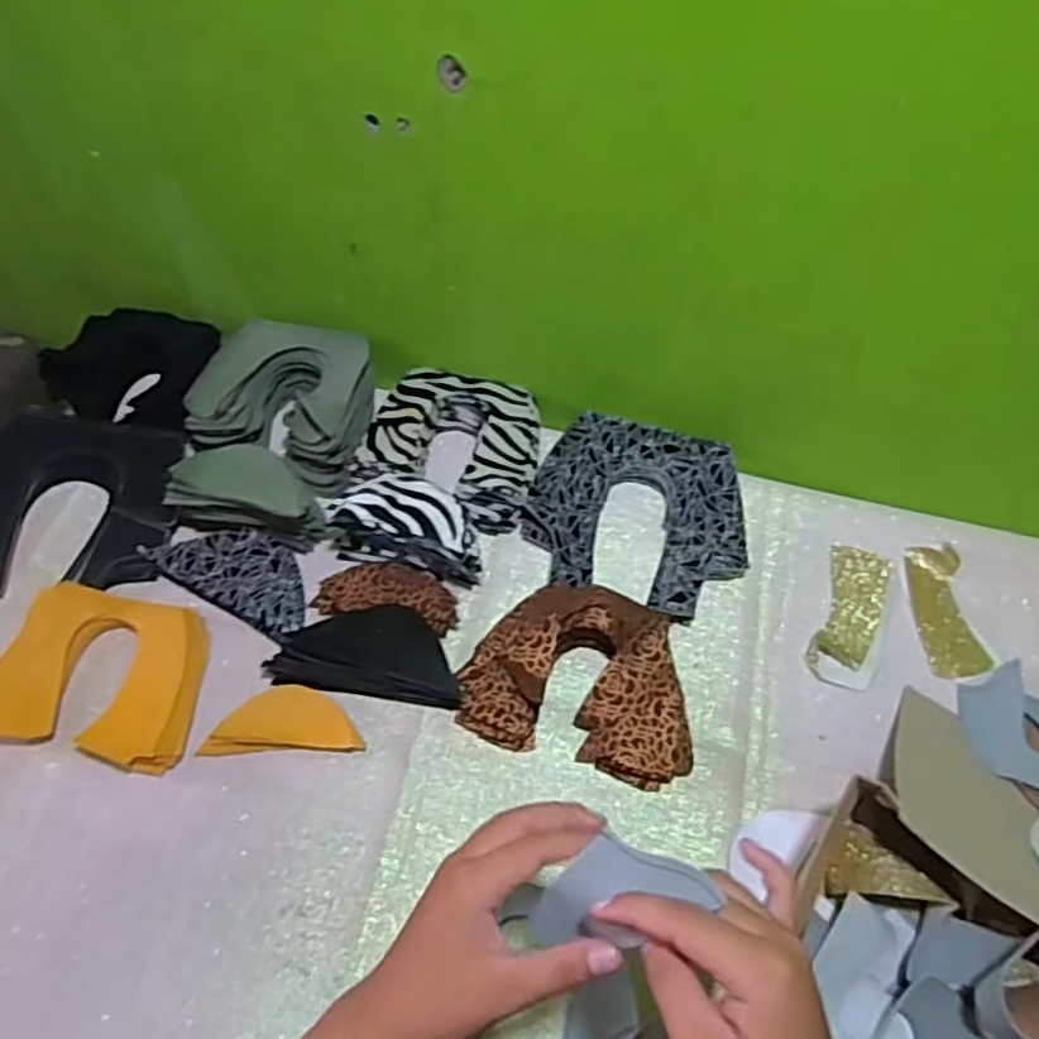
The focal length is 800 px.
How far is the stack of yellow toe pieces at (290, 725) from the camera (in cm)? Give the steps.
Opposite edges: (196, 752), (364, 747)
Actual size ≈ 13.2 cm
Size in pixels = √((364 − 196)² + (752 − 747)²) = 168 px
Depth = focal length × actual size ÷ size in pixels = 800 × 13.2 ÷ 168 = 62.9 cm
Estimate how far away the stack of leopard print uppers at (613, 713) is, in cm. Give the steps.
Opposite edges: (456, 714), (688, 716)
Actual size ≈ 18.7 cm
Size in pixels = √((688 − 456)² + (716 − 714)²) = 232 px
Depth = focal length × actual size ÷ size in pixels = 800 × 18.7 ÷ 232 = 64.5 cm
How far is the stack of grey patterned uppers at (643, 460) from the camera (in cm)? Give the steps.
Opposite edges: (527, 494), (748, 563)
Actual size ≈ 21.1 cm
Size in pixels = √((748 − 527)² + (563 − 494)²) = 232 px
Depth = focal length × actual size ÷ size in pixels = 800 × 21.1 ÷ 232 = 72.8 cm
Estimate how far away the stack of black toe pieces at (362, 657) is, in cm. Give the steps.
Opposite edges: (264, 663), (459, 693)
Actual size ≈ 15.8 cm
Size in pixels = √((459 − 264)² + (693 − 663)²) = 197 px
Depth = focal length × actual size ÷ size in pixels = 800 × 15.8 ÷ 197 = 64.2 cm
